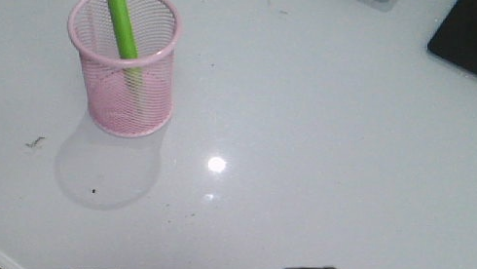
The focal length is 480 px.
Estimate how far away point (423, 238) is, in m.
0.412
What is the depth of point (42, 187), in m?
0.416
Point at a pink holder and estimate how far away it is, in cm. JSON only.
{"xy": [128, 90], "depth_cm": 38.7}
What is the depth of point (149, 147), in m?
0.443
